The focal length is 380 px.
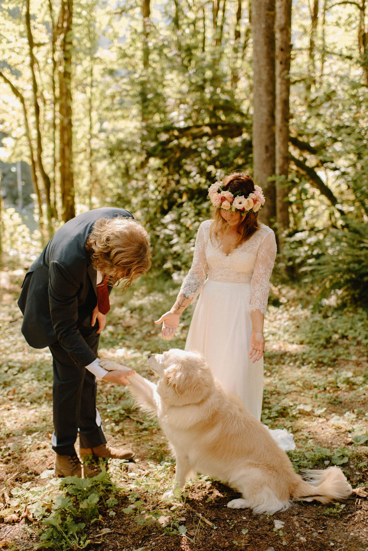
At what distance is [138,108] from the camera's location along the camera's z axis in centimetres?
934

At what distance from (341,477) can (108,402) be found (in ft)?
8.40

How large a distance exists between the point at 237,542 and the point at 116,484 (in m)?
0.99

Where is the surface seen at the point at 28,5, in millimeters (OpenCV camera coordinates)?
(-3845, -6688, 9375)

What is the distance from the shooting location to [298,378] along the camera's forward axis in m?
4.72

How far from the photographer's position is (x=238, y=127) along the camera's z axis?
8797 mm

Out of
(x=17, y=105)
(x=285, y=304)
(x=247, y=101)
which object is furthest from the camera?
(x=17, y=105)

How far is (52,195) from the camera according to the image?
46.2 ft

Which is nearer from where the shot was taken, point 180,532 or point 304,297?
point 180,532

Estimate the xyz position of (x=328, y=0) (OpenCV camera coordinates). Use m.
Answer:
(3.39, -6.45, 8.88)

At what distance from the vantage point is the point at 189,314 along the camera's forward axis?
6.97 m

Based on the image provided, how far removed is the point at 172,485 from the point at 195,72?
853cm

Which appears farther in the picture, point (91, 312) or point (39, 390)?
point (39, 390)

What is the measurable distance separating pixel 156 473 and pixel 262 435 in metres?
1.00

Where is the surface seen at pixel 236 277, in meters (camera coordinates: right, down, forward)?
(0.43, 0.02, 3.12)

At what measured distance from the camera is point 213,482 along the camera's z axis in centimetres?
304

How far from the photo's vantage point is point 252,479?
8.45ft

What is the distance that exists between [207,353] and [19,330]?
4.38m

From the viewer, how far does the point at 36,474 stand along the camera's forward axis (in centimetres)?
308

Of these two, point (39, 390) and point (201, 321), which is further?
point (39, 390)

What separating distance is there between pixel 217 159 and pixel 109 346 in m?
5.17

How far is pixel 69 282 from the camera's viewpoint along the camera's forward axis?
2502mm

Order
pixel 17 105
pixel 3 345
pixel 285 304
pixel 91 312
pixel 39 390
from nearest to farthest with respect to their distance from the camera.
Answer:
pixel 91 312
pixel 39 390
pixel 3 345
pixel 285 304
pixel 17 105
